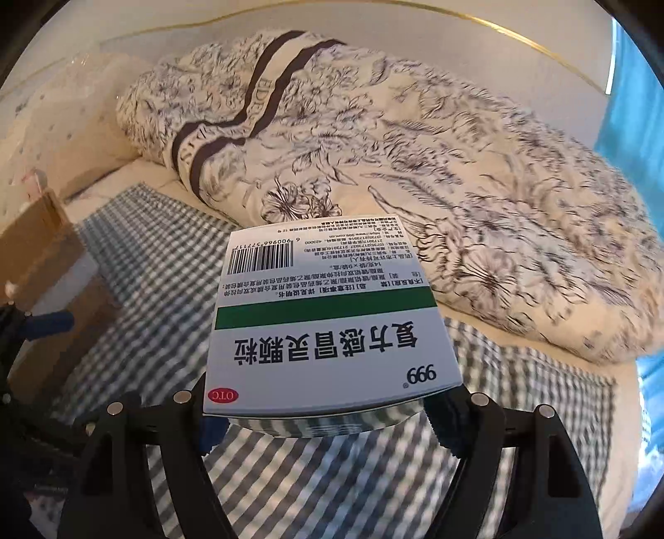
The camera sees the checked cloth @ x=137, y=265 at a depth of 0.31 m.
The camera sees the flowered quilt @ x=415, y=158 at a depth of 0.37 m.
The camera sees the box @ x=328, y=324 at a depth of 0.09 m.
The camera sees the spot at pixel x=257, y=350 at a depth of 0.08 m.
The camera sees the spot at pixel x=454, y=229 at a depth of 0.28 m.
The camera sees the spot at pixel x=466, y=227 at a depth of 0.28 m.
